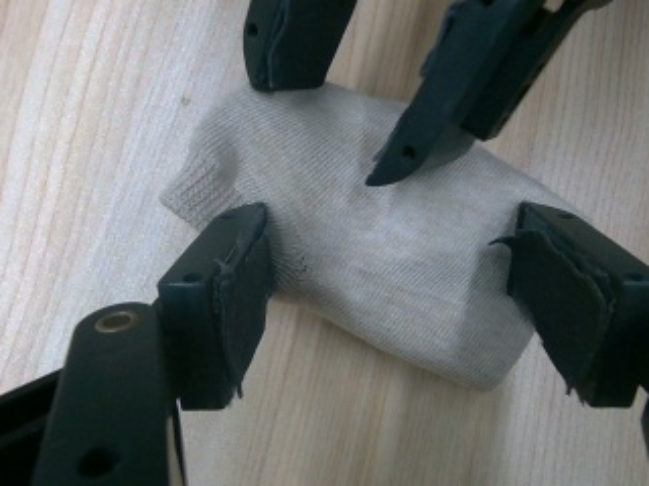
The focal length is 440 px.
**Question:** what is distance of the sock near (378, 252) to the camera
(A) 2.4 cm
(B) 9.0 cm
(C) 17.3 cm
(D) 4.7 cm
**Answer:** B

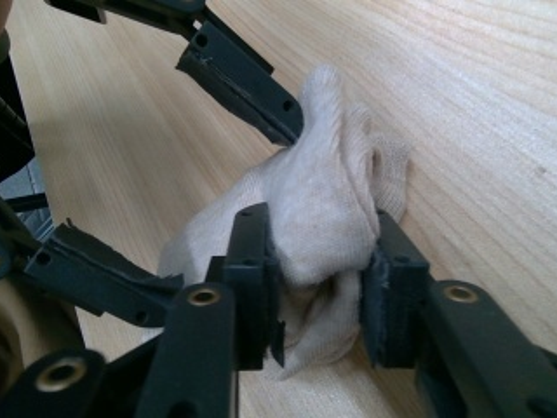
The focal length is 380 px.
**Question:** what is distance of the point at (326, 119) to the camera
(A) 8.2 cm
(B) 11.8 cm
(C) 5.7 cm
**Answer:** A

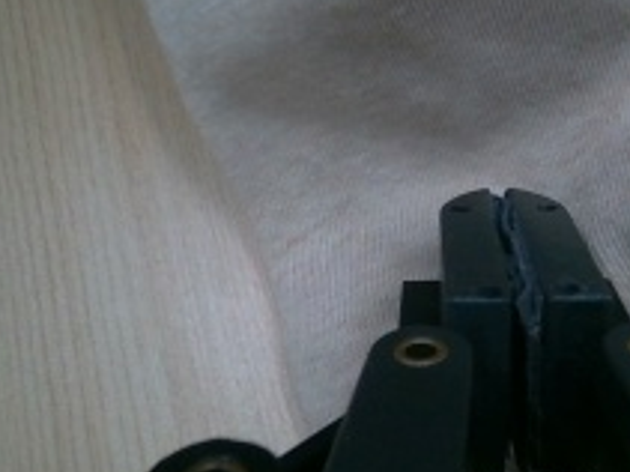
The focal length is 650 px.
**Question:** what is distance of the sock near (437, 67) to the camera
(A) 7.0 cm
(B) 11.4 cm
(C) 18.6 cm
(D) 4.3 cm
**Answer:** B

